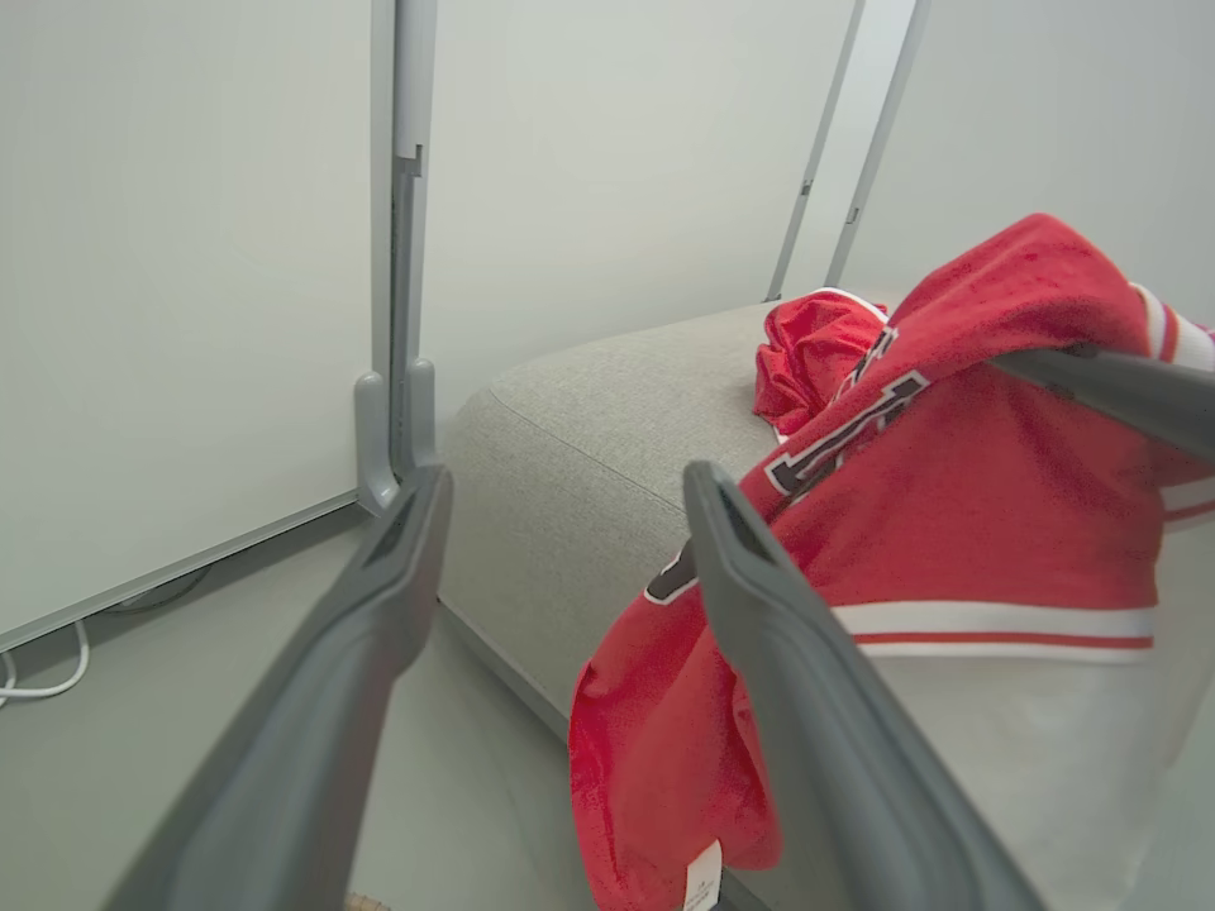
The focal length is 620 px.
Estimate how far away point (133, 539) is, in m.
0.60
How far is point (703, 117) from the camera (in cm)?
102.6
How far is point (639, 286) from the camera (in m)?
1.11
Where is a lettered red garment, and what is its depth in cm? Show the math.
Location: (825, 324)
Opposite edges: (758, 414), (846, 293)
Size in pixels = √((846 - 758)² + (414 - 293)²) = 150 px
True size ≈ 11.0 cm
Distance from the camera = focal length × true size / size in pixels = 620 × 11.0 / 150 = 45.5 cm
